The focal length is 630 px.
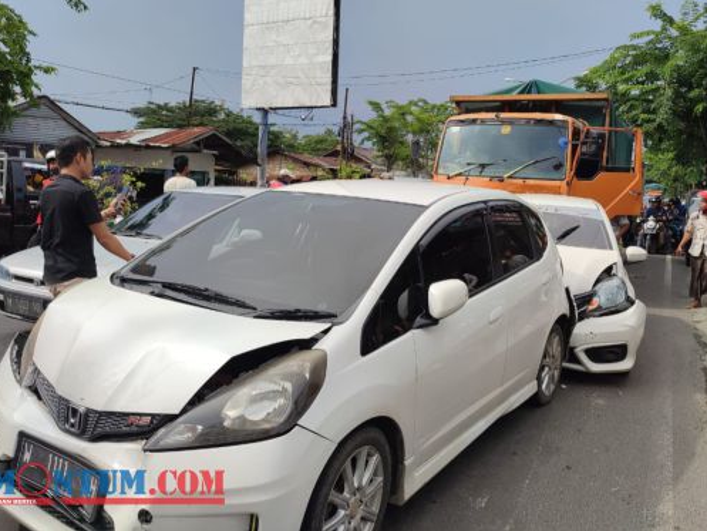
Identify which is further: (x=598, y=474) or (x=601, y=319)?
(x=601, y=319)

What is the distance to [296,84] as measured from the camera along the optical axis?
60.7 ft

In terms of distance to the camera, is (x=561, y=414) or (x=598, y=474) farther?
(x=561, y=414)

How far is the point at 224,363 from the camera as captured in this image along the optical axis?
2.27m

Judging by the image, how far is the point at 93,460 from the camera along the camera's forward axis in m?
2.14

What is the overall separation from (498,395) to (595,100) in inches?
289

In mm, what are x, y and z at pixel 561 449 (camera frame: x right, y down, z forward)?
(1333, 1179, 4035)

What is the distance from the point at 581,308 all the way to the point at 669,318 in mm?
3542

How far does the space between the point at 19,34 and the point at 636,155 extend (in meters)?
13.4

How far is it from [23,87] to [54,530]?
1473 centimetres

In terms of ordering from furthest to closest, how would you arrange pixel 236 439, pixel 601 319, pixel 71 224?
1. pixel 601 319
2. pixel 71 224
3. pixel 236 439

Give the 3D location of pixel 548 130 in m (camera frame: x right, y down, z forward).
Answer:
(2.68, -1.86, 8.66)

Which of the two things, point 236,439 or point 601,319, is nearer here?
point 236,439

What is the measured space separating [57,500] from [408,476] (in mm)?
1445

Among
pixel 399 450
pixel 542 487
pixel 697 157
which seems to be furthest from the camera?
pixel 697 157

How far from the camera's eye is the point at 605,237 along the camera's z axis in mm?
6676

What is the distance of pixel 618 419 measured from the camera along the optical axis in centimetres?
462

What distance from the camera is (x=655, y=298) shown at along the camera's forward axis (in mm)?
9801

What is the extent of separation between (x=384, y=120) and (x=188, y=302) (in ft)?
98.1

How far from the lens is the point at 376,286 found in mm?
2753

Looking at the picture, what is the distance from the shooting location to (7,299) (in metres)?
5.40

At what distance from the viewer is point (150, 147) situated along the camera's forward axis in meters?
24.1

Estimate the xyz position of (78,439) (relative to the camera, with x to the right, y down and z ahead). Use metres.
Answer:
(-0.97, 0.61, 2.22)
